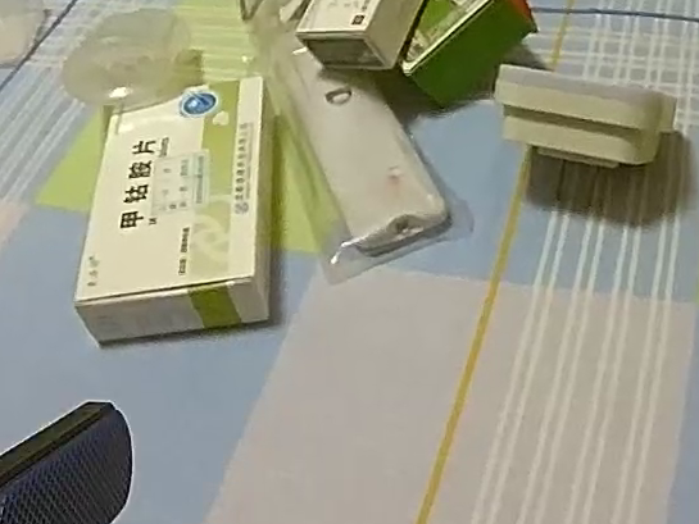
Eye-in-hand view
Compared with the grey block at (x=590, y=121), the green carton at (x=462, y=24) sits to the left in the photo.
Sliding the grey block at (x=590, y=121) over to the green carton at (x=462, y=24) would move it in the image in this vertical direction: up.
